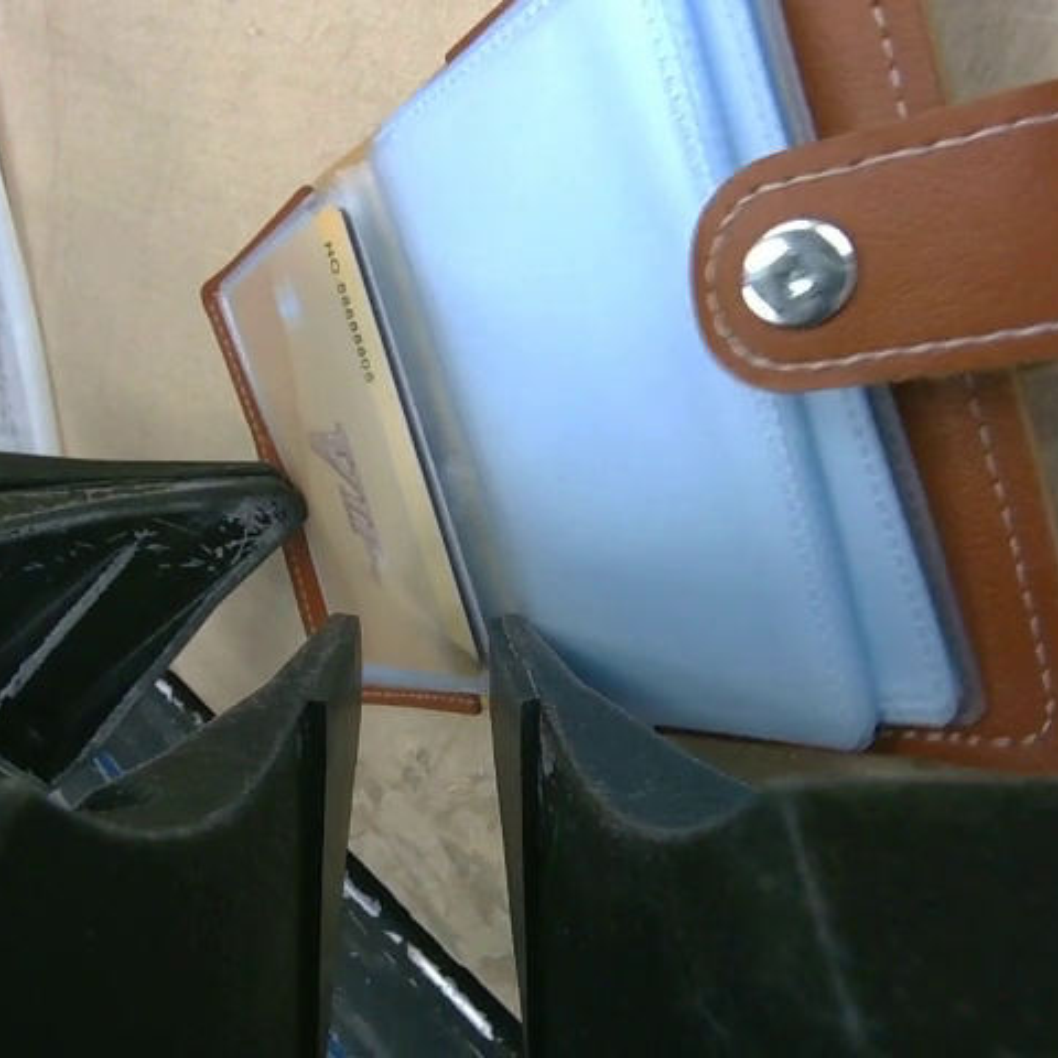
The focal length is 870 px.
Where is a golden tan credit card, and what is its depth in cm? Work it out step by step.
Position in the image: (296, 303)
Opposite edges: (275, 234), (421, 674)
Size in pixels = sqrt((421 - 275)**2 + (674 - 234)**2) = 464 px
Real size ~ 9.0 cm
Distance from the camera = focal length * real size / size in pixels = 870 * 9.0 / 464 = 16.9 cm
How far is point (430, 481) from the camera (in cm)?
15.1
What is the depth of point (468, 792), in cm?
18.6
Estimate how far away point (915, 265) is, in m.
0.076
